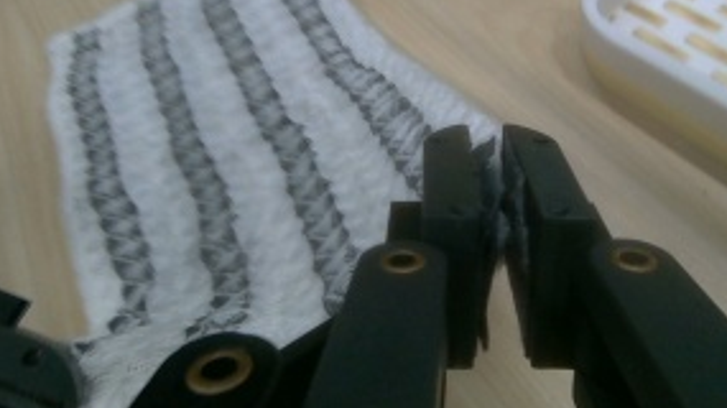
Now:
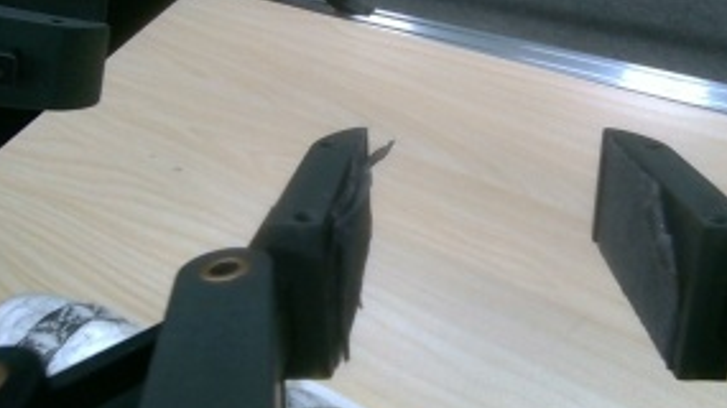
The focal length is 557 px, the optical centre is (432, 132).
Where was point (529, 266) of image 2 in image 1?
out of view
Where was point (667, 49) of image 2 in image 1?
out of view
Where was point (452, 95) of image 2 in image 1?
out of view
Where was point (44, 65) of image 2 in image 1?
moved
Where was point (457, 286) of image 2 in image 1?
out of view
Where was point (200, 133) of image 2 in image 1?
out of view
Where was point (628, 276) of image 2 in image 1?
on the gripper
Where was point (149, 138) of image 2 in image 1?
out of view
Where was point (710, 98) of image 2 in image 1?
out of view
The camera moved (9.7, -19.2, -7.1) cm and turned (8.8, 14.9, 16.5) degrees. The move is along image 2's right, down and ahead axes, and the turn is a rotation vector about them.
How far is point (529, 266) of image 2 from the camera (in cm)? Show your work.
Same point in image 1: out of view, so can't triangulate
Depth ≈ 34.8 cm
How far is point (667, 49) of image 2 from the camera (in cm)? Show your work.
Same point in image 1: out of view, so can't triangulate
Depth ≈ 130.2 cm
